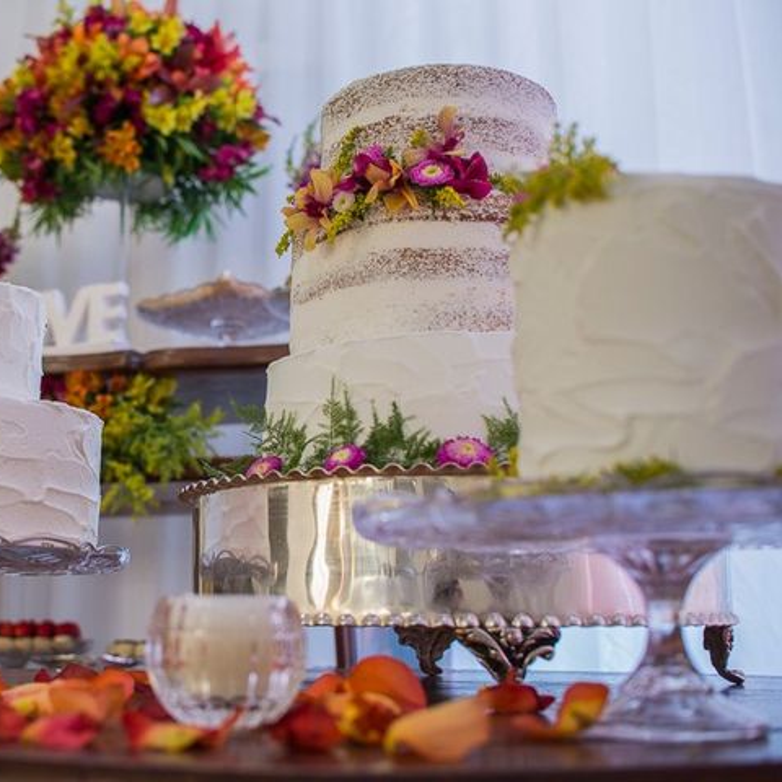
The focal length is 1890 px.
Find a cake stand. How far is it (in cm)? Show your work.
Location: (401, 574)
Edge pixels: (181, 496), (733, 623)
Apparent size = √((733 − 181)² + (623 − 496)²) = 566 px
True size ≈ 41.5 cm
Depth = focal length × true size / apparent size = 1890 × 41.5 / 566 = 138.6 cm
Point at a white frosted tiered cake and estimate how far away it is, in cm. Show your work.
Location: (414, 264)
Edge pixels: (378, 411), (470, 65)
Apparent size = √((470 − 378)² + (411 − 65)²) = 358 px
True size ≈ 28.7 cm
Depth = focal length × true size / apparent size = 1890 × 28.7 / 358 = 151.5 cm
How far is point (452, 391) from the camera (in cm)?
145.7
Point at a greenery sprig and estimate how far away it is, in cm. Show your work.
Location: (557, 180)
Edge pixels: (504, 228), (605, 155)
Apparent size = √((605 − 504)² + (228 − 155)²) = 125 px
True size ≈ 7.7 cm
Depth = focal length × true size / apparent size = 1890 × 7.7 / 125 = 116.4 cm
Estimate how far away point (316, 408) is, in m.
1.509
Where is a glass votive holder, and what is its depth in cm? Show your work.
Location: (225, 657)
Edge pixels: (145, 655), (305, 660)
Apparent size = √((305 − 145)² + (660 − 655)²) = 160 px
True size ≈ 9.1 cm
Depth = focal length × true size / apparent size = 1890 × 9.1 / 160 = 107.5 cm
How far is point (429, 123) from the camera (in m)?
1.555
